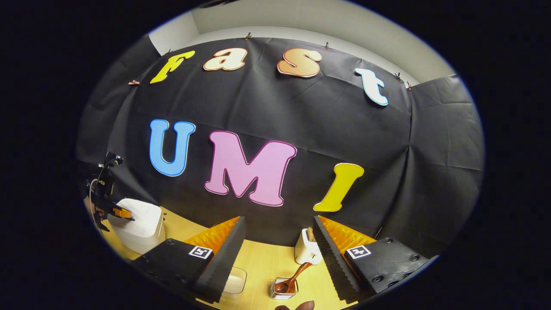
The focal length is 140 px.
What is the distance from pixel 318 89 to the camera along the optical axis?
54.0cm

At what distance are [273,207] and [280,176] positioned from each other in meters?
0.176

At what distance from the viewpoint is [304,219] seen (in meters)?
0.609

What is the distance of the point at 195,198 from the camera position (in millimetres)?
588

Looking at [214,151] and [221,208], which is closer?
[214,151]

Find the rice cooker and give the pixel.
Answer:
[137, 230]

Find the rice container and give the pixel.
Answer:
(234, 282)

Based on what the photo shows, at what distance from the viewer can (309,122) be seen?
0.542m

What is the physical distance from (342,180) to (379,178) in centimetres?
23.6

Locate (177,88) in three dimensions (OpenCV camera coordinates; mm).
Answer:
(-517, -413, 482)

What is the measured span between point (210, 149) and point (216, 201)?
0.285 m

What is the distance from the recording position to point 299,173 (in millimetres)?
557

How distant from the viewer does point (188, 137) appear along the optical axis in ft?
1.709

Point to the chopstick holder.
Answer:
(280, 295)

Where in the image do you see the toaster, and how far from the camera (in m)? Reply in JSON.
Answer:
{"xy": [306, 249], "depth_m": 0.455}

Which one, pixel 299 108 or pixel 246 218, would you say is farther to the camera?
pixel 246 218

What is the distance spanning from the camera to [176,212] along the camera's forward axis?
0.641 m

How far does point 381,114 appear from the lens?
534mm

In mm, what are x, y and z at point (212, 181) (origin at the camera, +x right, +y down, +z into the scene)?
(-288, 116, 554)

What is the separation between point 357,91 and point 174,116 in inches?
36.30
